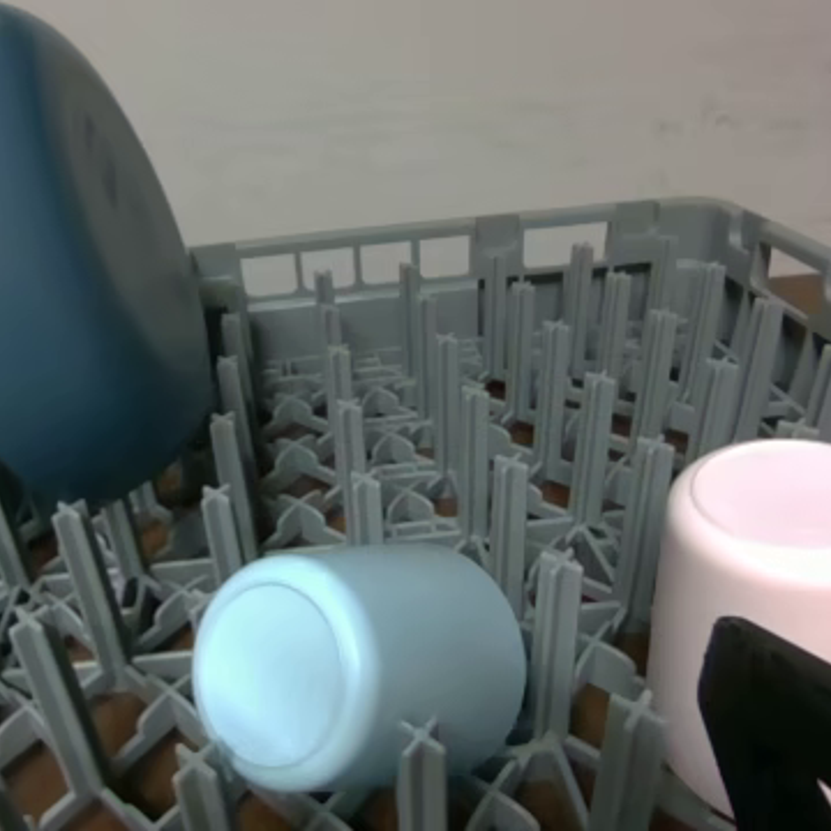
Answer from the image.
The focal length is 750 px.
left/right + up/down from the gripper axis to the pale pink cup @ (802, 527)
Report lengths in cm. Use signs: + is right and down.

[11.4, 2.7]

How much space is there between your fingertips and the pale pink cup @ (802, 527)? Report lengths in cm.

14.1

